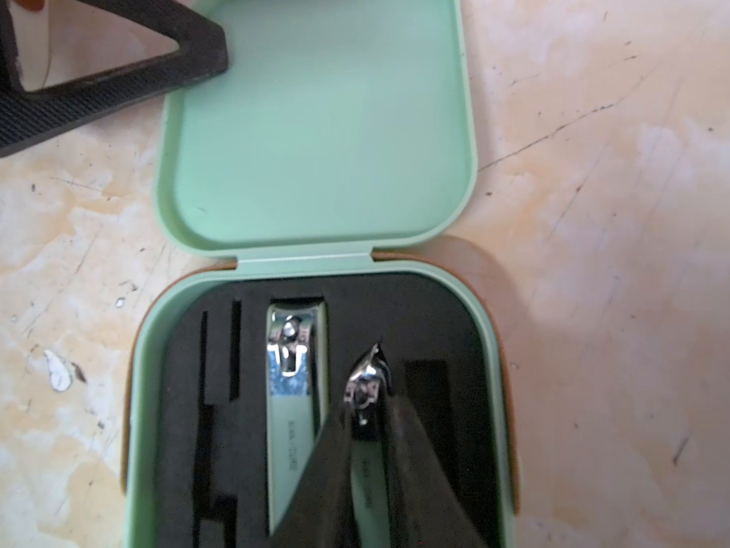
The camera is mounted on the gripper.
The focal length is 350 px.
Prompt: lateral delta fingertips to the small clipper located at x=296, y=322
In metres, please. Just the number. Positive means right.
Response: -0.02

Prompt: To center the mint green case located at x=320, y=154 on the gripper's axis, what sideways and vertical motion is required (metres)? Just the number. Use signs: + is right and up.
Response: (-0.02, 0.05)

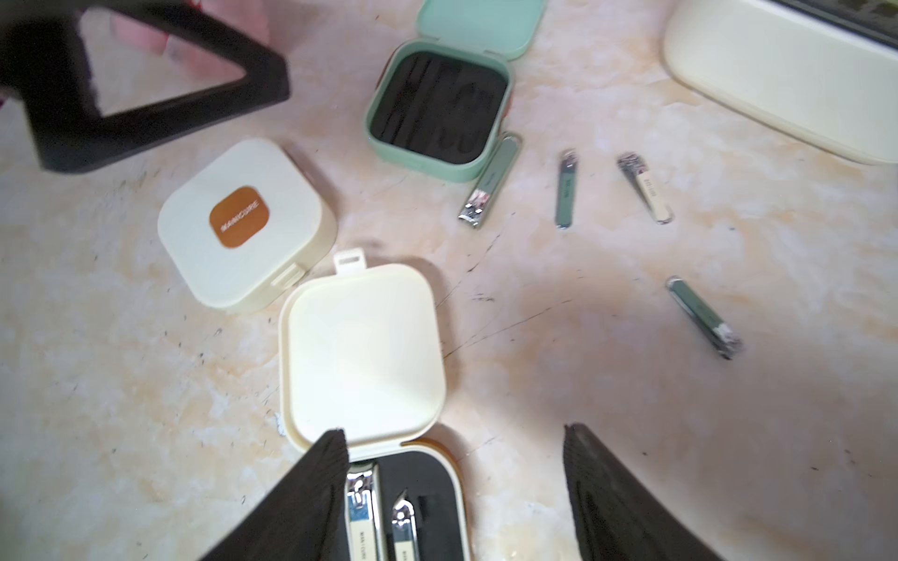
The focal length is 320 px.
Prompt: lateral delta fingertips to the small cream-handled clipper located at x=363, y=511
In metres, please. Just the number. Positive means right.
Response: -0.05

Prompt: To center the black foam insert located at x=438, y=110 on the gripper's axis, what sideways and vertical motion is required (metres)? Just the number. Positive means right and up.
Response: (-0.01, 0.09)

